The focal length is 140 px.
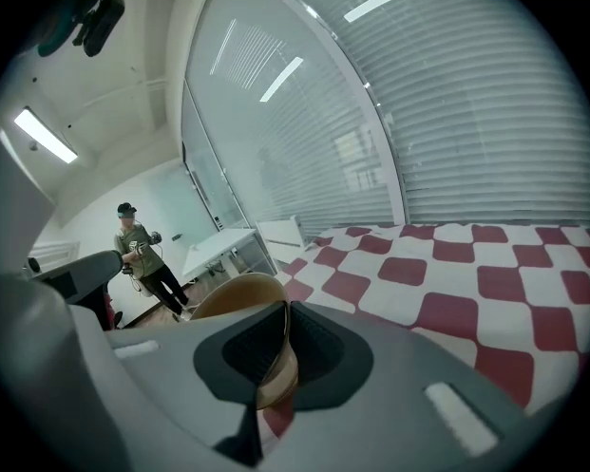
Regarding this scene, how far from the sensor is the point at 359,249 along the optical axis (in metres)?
0.34

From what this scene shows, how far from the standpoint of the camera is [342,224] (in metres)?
0.51

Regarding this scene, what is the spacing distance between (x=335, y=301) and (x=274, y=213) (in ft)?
2.12

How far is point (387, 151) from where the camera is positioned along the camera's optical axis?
279 millimetres

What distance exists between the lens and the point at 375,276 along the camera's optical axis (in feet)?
0.79

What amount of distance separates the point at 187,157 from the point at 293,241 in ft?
9.71

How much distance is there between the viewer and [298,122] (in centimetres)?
39.7

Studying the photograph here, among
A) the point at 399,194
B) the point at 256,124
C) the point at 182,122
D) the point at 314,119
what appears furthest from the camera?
the point at 182,122

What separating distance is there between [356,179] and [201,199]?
10.126 ft

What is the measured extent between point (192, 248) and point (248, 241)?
59.3 centimetres

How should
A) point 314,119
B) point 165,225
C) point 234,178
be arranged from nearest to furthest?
1. point 314,119
2. point 234,178
3. point 165,225

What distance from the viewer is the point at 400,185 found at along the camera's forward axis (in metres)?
0.30

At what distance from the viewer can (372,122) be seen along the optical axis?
26.2cm

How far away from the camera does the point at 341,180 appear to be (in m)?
0.42

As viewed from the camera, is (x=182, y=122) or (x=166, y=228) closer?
(x=182, y=122)

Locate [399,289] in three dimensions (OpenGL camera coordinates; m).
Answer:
(0.168, -0.086, -0.196)

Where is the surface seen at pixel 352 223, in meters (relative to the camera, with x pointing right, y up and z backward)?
(0.198, 0.042, -0.472)

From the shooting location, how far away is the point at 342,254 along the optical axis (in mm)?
346

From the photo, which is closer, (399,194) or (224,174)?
(399,194)

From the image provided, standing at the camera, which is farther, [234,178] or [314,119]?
[234,178]

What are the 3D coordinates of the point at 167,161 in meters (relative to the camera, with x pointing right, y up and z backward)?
(-2.581, 1.498, -2.116)

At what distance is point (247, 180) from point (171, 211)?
257.7 centimetres

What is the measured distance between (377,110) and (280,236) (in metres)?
0.56
